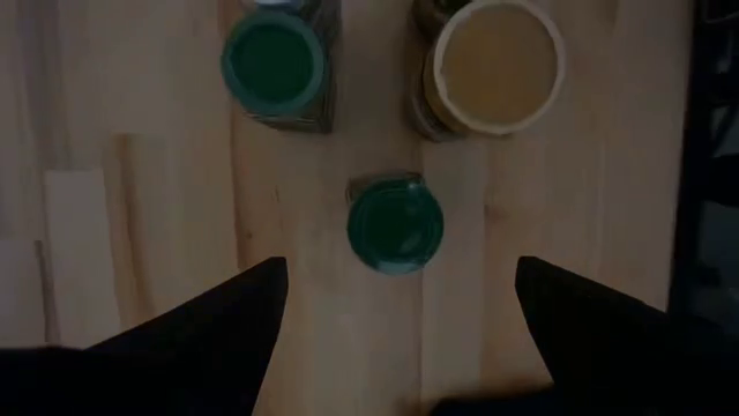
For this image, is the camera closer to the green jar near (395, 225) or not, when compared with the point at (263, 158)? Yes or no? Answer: Yes.
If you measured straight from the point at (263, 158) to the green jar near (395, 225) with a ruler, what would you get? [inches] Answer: 5.6
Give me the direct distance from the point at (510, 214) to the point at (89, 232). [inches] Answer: 12.4
